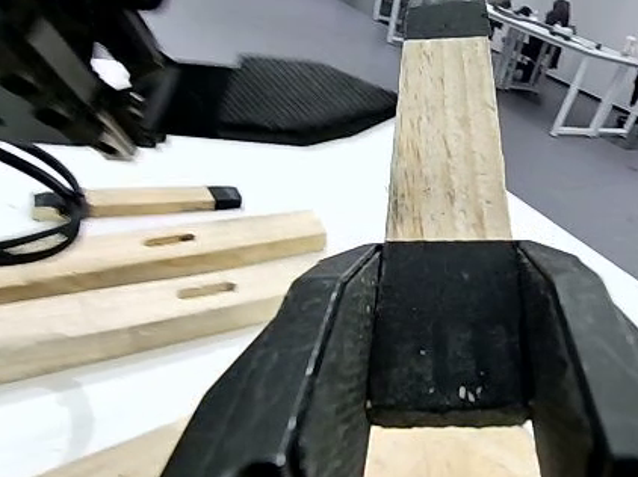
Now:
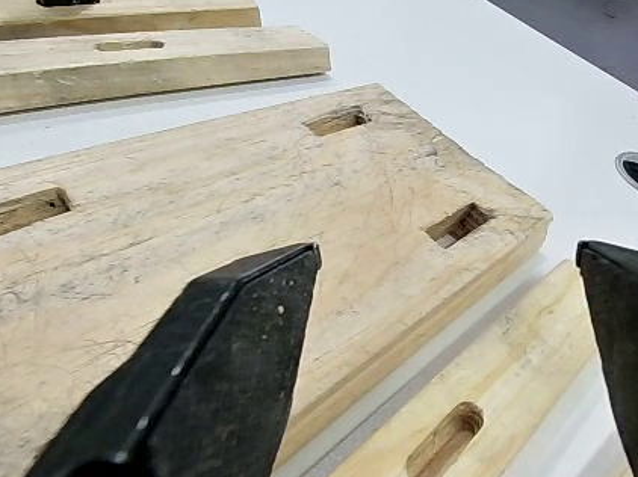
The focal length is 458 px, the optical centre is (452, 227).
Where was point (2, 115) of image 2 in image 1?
[86, 364]
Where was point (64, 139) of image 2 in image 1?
[134, 391]
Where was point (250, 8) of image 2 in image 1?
[319, 234]
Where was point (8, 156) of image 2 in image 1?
[81, 413]
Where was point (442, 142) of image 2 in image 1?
hidden
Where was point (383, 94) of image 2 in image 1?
hidden
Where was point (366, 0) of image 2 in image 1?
hidden
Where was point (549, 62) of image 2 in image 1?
hidden
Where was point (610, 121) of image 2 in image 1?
out of view
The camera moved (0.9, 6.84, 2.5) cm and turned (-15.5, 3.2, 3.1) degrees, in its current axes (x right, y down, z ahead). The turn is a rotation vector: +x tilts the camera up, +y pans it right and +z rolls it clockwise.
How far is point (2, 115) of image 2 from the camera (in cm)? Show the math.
Match in image 1: (86, 364)
Lens distortion: small
With the camera's turn undone = (86, 364) rotated by (15.5, -3.2, -3.1) degrees = (66, 259)
Disparity in y = 259 - 115 = 144 px
Pixels from centre = 259 - 227 = 32 px
Depth = (focal length * move down - pixels from centre * move ahead) / disparity = (458 * 6.84 - 32 * 2.5) / 144 = (3132.72 - 80) / 144 = 3052.72 / 144 = 21.2 cm
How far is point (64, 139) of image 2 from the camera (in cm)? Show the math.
Match in image 1: (134, 391)
Lens distortion: small
With the camera's turn undone = (134, 391) rotated by (15.5, -3.2, -3.1) degrees = (122, 281)
Disparity in y = 281 - 139 = 142 px
Pixels from centre = 281 - 227 = 54 px
Depth = (focal length * move down - pixels from centre * move ahead) / disparity = (458 * 6.84 - 54 * 2.5) / 142 = (3132.72 - 135) / 142 = 2997.72 / 142 = 21.1 cm
